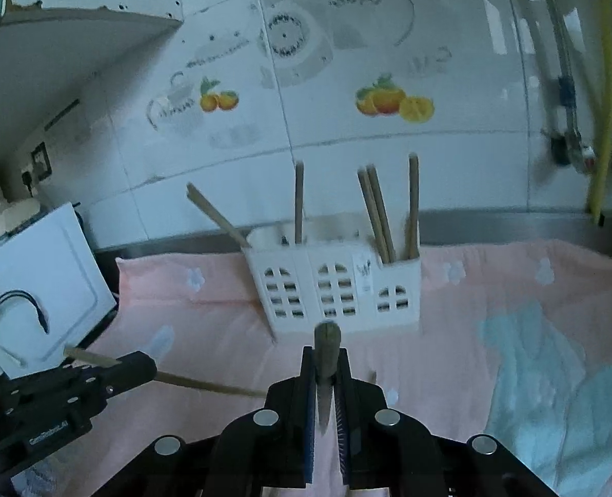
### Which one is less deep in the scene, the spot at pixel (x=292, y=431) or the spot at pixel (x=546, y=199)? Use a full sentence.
Between the spot at pixel (x=546, y=199) and the spot at pixel (x=292, y=431), the nearer to the camera turns out to be the spot at pixel (x=292, y=431).

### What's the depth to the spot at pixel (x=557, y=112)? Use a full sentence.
The distance from the camera to the spot at pixel (x=557, y=112) is 296 millimetres.

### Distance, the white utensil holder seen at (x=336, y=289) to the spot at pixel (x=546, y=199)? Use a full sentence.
The estimated distance from the spot at pixel (x=546, y=199) to the white utensil holder seen at (x=336, y=289) is 334 millimetres.

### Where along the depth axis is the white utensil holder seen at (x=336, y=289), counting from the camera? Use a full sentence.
The white utensil holder seen at (x=336, y=289) lies at roughly 343 millimetres from the camera.

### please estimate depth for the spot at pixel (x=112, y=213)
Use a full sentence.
In camera coordinates, the spot at pixel (x=112, y=213) has a depth of 575 millimetres.

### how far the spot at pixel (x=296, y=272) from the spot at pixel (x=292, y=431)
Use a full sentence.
The direct distance between the spot at pixel (x=296, y=272) and the spot at pixel (x=292, y=431) works out to 269 millimetres.

